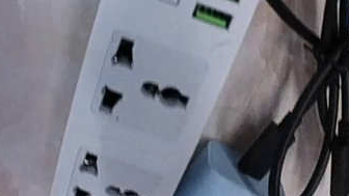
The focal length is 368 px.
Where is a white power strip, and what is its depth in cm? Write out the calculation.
Location: (161, 49)
Endpoints: (91, 30), (227, 74)
Size in the image = sqrt((227 - 91)^2 + (74 - 30)^2) = 143 px
True size: about 4.8 cm
Distance = focal length * true size / size in the image = 368 * 4.8 / 143 = 12.4 cm
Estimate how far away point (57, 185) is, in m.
0.144
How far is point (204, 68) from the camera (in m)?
0.122
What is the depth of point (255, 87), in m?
0.155
